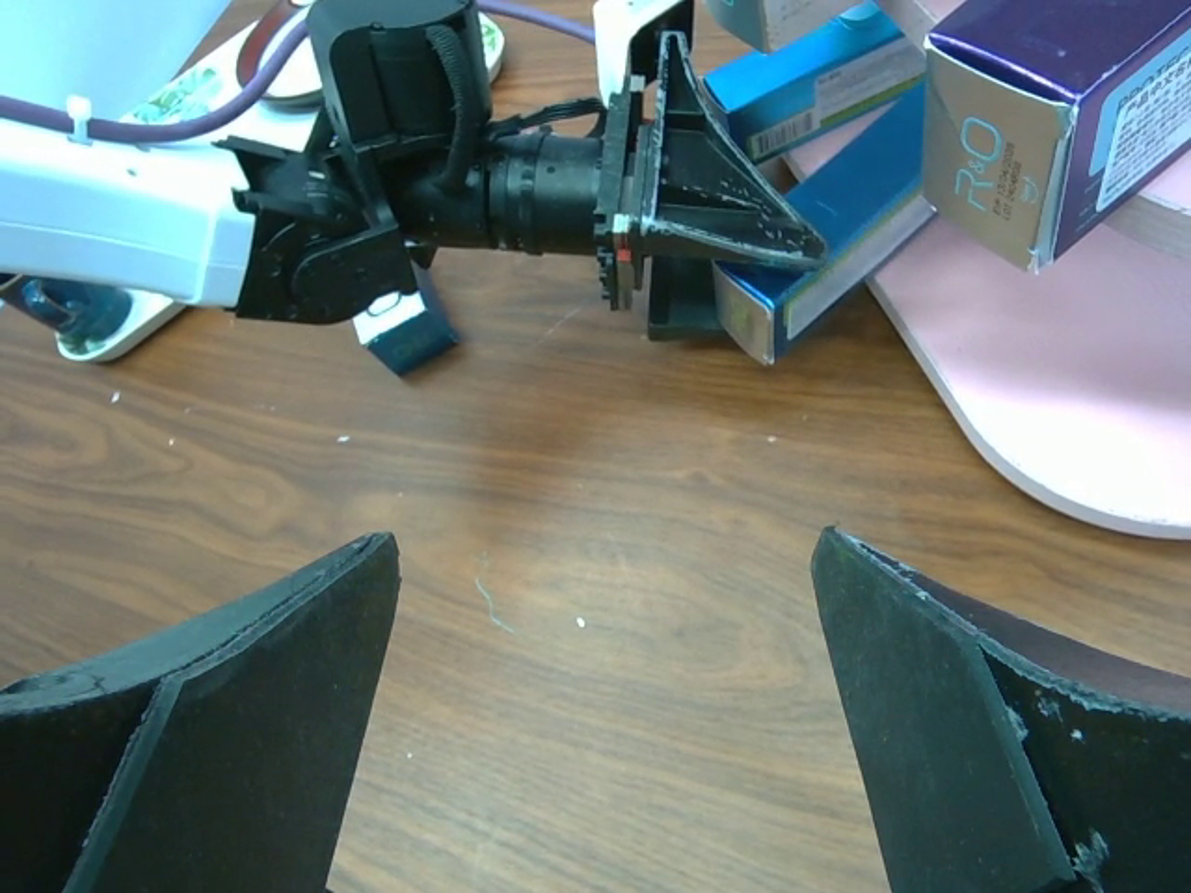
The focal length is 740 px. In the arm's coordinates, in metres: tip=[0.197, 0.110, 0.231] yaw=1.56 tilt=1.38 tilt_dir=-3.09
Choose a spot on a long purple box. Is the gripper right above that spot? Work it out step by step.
Long purple box: pixel (1056, 97)
Going straight down, the gripper lands at: (748, 715)
Gap right in the picture ≈ 0.101 m
Gap up in the picture ≈ 0.079 m
Picture right, in the arm's axes = (cos(yaw), sin(yaw)) = (cos(1.56), sin(1.56)) = (0.011, 1.000)
Picture up, in the arm's axes = (-sin(yaw), cos(yaw)) = (-1.000, 0.011)
Move = gap right × picture right + gap up × picture up = 0.101 × (0.011, 1.000) + 0.079 × (-1.000, 0.011) = (-0.078, 0.102) m
Target = tip + move = (0.197, 0.110) + (-0.078, 0.102) = (0.119, 0.212) m
Length of the move = √((-0.078)² + 0.102²) = 0.128 m
Lined up (within 0.02 m)? 0.128 ≥ 0.02, so no
